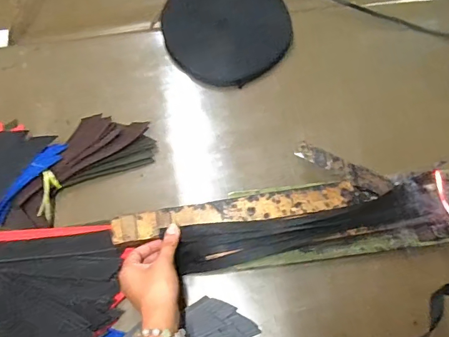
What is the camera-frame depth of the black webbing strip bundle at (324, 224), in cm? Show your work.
Opposite edges: (176, 253), (436, 201)
True size across the view ~ 35.2 cm
Size in the image = sqrt((436 - 176)**2 + (253 - 201)**2) = 265 px
Focal length ~ 400 px
Depth = focal length * true size / size in the image = 400 * 35.2 / 265 = 53.1 cm
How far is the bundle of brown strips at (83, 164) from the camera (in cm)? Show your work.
Opposite edges: (2, 222), (149, 128)
True size across the view ~ 24.4 cm
Size in the image = sqrt((149 - 2)**2 + (222 - 128)**2) = 174 px
Depth = focal length * true size / size in the image = 400 * 24.4 / 174 = 56.1 cm
